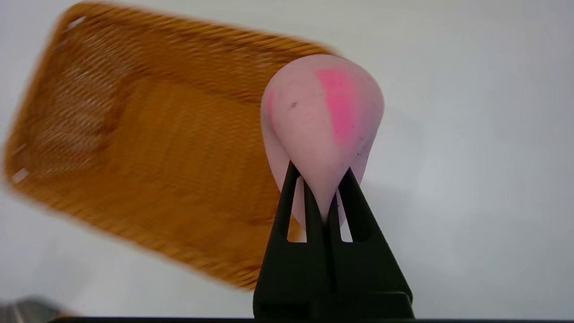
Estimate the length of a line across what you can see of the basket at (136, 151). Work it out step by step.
Physical span ≈ 19.1 cm
Opposite edges: (123, 237), (192, 20)
Span in the image = √((192 − 123)² + (237 − 20)²) = 228 px
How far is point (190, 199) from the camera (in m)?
0.307
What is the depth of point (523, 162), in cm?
25.7
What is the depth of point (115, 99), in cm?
33.8
